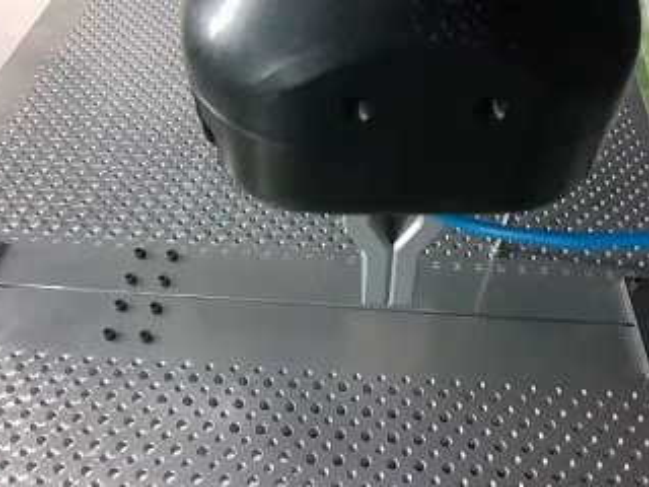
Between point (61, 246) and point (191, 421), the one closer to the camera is point (191, 421).
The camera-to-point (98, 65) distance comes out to 79 cm.
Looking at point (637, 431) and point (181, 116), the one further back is point (181, 116).
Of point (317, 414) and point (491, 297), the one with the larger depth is point (491, 297).
